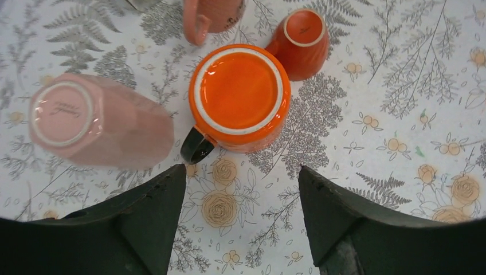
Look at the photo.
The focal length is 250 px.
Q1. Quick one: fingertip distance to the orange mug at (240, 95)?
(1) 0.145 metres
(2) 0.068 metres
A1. 2

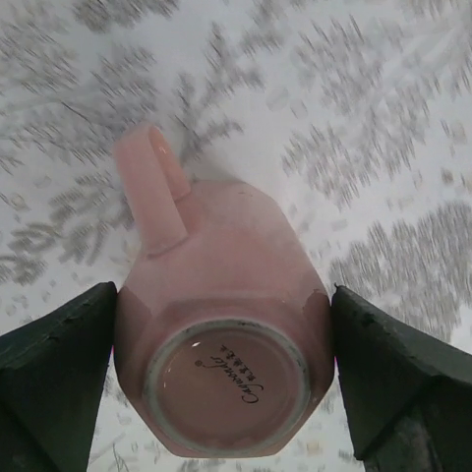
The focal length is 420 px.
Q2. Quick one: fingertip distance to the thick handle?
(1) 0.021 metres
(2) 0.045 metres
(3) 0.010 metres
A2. 2

